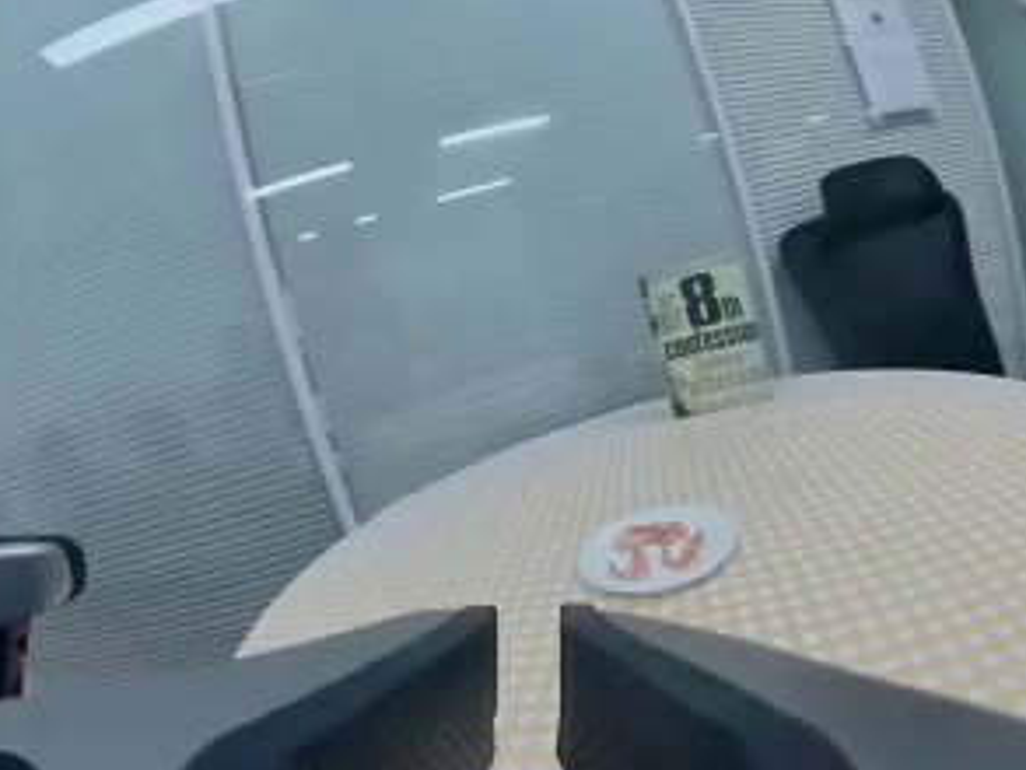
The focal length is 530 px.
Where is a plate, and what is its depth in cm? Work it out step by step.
Position in the image: (656, 551)
Endpoints: (578, 564), (737, 537)
Size in pixels = sqrt((737 - 578)**2 + (564 - 537)**2) = 161 px
Real size ~ 15.3 cm
Distance from the camera = focal length * real size / size in pixels = 530 * 15.3 / 161 = 50.4 cm
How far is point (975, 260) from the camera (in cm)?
137.0
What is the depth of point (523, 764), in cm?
27.8
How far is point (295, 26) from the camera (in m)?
1.03
